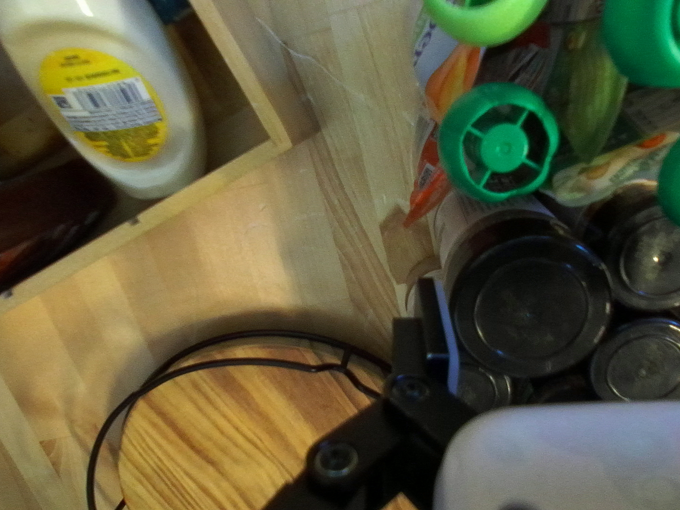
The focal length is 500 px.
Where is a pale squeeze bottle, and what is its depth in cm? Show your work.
Position in the image: (125, 105)
Edges: (48, 114), (169, 43)
Size in pixels = √((169 − 48)² + (114 − 43)²) = 140 px
Real size ≈ 6.2 cm
Depth = focal length × real size ÷ size in pixels = 500 × 6.2 ÷ 140 = 22.1 cm
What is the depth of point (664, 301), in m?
0.182
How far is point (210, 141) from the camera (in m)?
0.263
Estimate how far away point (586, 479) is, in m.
0.069
